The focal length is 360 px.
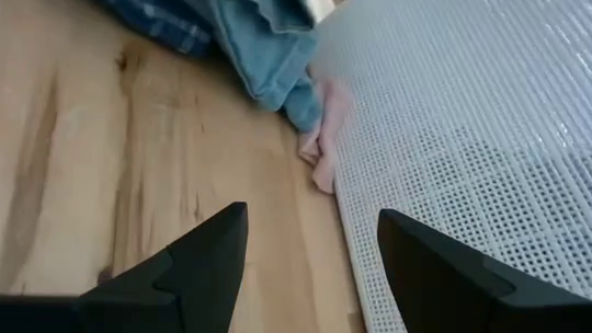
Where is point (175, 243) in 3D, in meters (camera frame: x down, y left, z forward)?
(0.017, 0.026, 0.075)

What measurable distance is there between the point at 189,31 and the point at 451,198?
0.617ft

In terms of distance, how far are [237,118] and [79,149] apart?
110 millimetres

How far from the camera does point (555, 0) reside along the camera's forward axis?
21.8 centimetres

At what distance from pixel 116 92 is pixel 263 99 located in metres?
0.099

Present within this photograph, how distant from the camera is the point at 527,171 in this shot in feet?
0.672

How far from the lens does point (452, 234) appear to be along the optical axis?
0.220 metres

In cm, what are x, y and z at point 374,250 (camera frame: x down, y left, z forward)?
(5.8, -5.4, 24.9)

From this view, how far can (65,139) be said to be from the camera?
0.133m

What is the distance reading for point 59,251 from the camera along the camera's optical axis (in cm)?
11.5

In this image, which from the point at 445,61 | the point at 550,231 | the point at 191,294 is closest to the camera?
the point at 191,294

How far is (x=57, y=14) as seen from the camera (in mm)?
154

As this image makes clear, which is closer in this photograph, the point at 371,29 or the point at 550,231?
the point at 550,231

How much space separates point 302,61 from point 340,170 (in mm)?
90

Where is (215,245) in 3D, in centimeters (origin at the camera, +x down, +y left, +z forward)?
(1.7, 1.7, 7.5)

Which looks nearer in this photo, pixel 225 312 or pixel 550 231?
pixel 225 312

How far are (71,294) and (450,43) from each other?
26.4 centimetres

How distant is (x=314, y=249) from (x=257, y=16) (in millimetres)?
152

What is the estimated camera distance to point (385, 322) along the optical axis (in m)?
0.229

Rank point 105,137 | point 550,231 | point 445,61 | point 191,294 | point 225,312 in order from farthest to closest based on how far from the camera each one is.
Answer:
point 445,61, point 550,231, point 105,137, point 225,312, point 191,294

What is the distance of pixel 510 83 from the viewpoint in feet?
0.730

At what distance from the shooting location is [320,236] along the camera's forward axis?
25.5cm

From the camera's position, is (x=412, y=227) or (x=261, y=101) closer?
(x=412, y=227)
